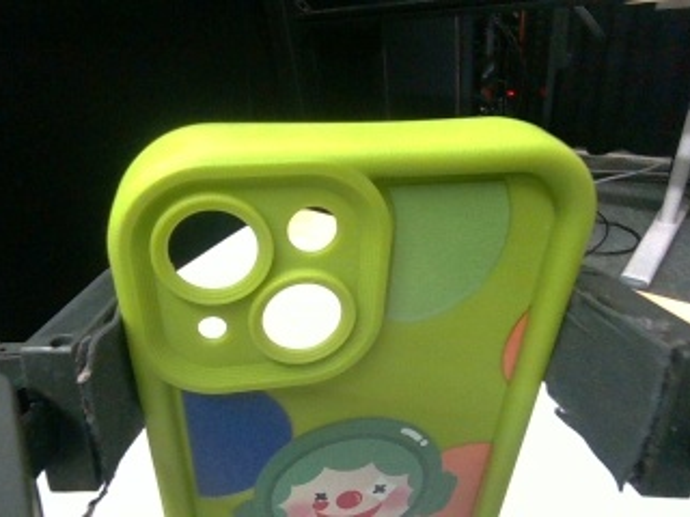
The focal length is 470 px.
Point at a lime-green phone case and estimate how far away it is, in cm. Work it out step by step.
Location: (339, 360)
Edge pixels: (125, 324), (561, 314)
Apparent size = √((561 − 125)² + (324 − 314)²) = 436 px
Real size ≈ 7.2 cm
Depth = focal length × real size / apparent size = 470 × 7.2 / 436 = 7.8 cm
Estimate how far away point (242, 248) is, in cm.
59.5
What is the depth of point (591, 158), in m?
1.941
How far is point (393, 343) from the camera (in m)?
0.080
